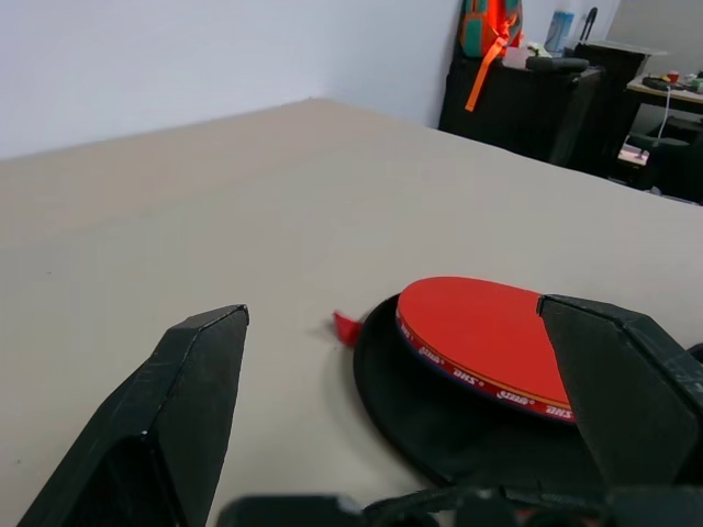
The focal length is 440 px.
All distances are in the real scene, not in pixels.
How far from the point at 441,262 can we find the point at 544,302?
27.7cm

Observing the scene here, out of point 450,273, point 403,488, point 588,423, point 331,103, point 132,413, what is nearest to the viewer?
point 132,413

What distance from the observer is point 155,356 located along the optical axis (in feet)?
0.234

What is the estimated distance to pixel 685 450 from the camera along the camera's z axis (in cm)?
6.2

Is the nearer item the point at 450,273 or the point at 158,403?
the point at 158,403

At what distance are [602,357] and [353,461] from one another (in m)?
0.166

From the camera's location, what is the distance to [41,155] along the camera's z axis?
1.557ft

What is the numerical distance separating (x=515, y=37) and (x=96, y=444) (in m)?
1.348

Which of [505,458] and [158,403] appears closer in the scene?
[158,403]

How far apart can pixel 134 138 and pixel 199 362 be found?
0.568 metres

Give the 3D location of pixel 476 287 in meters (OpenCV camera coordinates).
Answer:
(0.087, 0.015, 0.302)

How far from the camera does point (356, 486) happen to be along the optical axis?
20.6 cm

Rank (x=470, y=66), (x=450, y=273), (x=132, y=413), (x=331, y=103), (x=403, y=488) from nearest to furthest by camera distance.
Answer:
1. (x=132, y=413)
2. (x=403, y=488)
3. (x=450, y=273)
4. (x=331, y=103)
5. (x=470, y=66)

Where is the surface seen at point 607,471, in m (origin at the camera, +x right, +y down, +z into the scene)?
(0.047, 0.037, 0.078)

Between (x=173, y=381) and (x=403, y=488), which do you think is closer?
(x=173, y=381)

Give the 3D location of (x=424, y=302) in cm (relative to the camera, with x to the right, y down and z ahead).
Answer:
(4.7, 2.3, 27.8)

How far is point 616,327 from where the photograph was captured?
2.96 inches

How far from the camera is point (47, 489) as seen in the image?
2.13 inches

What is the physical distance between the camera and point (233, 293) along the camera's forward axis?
12.20 inches

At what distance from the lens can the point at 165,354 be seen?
0.072m

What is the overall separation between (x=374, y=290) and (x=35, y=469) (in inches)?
8.86

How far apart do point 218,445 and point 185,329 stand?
0.073ft

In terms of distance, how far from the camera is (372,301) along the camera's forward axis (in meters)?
0.322
